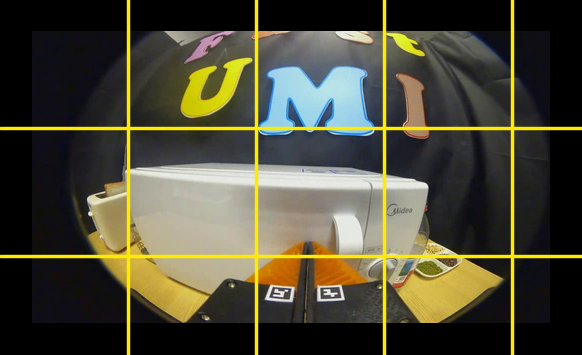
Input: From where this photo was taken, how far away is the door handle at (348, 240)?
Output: 0.109 m
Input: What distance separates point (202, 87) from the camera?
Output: 0.478 m
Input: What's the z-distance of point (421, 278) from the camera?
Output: 0.188 m
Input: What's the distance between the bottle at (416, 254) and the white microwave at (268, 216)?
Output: 0.206 m
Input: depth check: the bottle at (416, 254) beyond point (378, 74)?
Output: no
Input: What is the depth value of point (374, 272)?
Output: 0.130 m
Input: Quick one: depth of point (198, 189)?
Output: 0.135 m
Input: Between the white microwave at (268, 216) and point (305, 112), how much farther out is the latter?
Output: 0.319 m
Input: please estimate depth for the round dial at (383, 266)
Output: 0.126 m
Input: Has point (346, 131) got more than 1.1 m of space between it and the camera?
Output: no
